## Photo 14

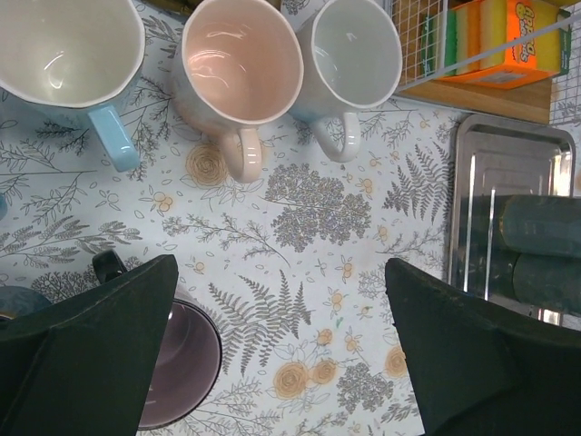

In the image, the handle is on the left.
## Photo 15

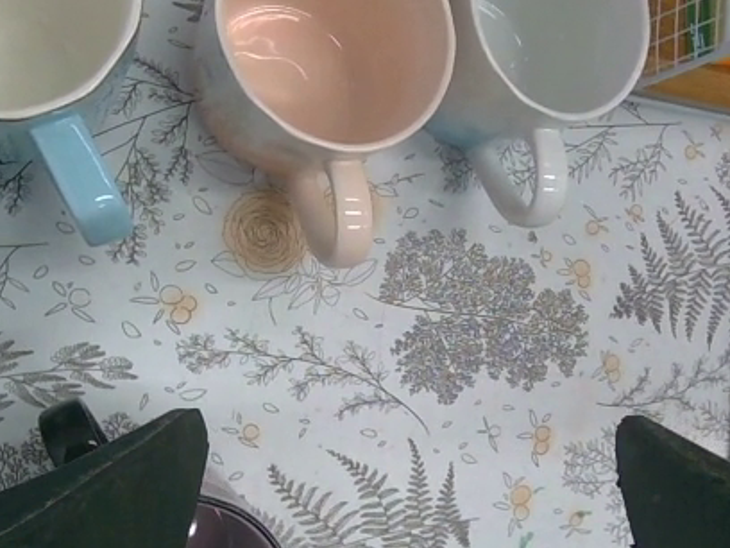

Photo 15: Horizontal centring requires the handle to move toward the right.
